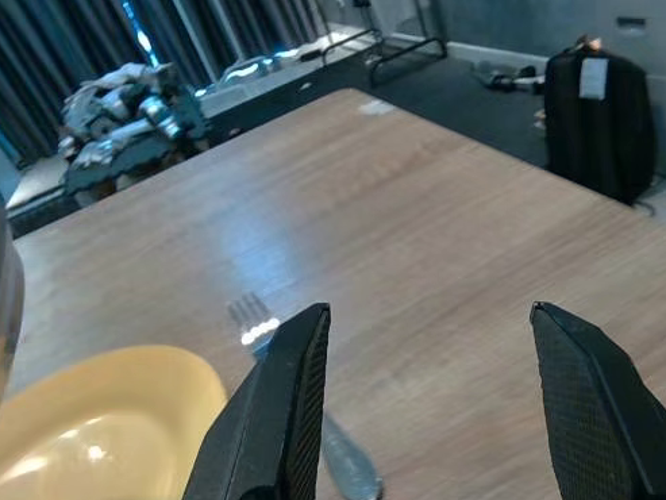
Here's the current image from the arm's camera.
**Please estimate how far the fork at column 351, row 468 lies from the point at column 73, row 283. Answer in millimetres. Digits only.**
378

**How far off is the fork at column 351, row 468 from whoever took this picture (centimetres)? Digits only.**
23.1

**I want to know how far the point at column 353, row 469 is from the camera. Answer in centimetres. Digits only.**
23.0

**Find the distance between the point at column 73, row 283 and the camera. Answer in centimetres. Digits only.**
51.3

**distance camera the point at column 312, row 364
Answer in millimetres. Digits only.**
88

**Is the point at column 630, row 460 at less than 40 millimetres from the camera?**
Nope.

